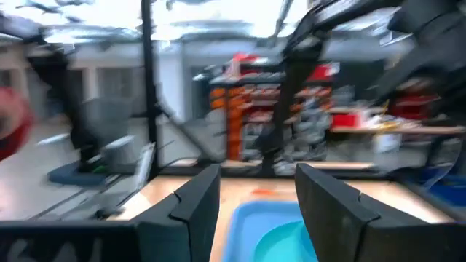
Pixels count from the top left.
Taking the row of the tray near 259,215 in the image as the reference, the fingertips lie above it.
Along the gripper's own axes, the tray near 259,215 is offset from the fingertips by 2 in right, 12 in down and 13 in forward.
